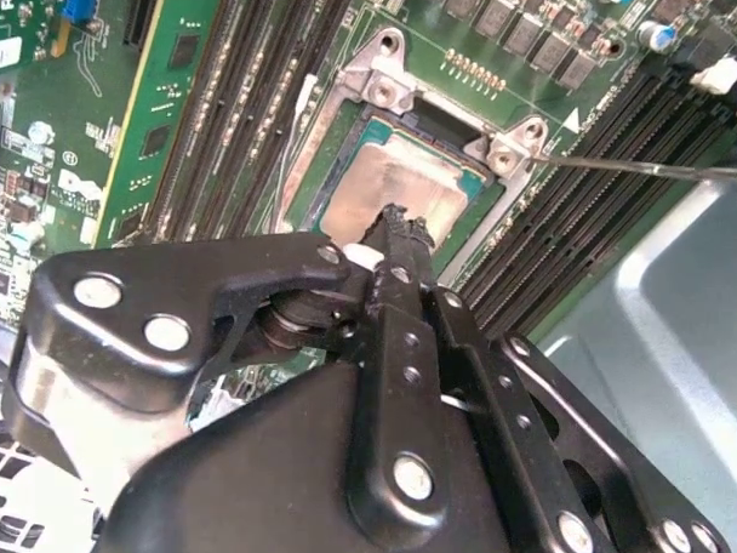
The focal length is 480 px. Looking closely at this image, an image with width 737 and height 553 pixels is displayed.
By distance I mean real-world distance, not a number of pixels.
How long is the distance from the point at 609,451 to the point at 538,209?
0.097 m

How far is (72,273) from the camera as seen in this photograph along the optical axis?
6.7cm

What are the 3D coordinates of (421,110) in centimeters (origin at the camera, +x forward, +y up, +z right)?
(15.7, 5.4, 1.7)

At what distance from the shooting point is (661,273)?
17.5cm

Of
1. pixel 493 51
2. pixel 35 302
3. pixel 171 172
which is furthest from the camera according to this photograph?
pixel 171 172

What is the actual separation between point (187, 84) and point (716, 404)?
0.600ft

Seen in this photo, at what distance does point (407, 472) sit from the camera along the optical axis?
0.062 meters

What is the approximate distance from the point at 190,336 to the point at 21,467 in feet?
0.791

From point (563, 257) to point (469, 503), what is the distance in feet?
0.451

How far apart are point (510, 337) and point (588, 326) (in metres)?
0.085

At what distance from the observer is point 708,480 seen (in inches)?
5.11

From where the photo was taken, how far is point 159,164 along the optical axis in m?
0.160

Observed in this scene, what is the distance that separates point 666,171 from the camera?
11.3cm

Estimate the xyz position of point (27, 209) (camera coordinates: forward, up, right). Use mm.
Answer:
(177, 25, -128)

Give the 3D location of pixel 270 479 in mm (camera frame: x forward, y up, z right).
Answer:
(58, -25, -12)

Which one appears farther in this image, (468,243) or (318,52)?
(468,243)

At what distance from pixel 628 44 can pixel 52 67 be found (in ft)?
0.598

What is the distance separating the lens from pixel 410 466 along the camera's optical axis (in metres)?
0.063

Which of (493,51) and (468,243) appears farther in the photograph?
(468,243)

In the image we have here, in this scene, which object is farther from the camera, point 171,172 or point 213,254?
point 171,172

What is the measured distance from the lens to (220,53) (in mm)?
147

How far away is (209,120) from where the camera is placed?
0.159 metres

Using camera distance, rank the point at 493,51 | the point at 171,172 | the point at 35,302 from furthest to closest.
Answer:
the point at 171,172 > the point at 493,51 > the point at 35,302
